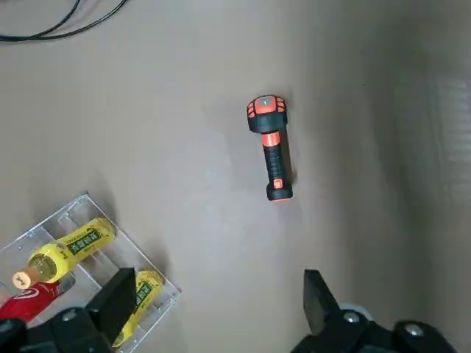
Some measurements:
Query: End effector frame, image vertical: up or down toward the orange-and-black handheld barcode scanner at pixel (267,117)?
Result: up
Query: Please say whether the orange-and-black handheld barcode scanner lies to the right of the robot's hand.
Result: yes
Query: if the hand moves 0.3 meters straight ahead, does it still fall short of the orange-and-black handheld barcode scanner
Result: yes
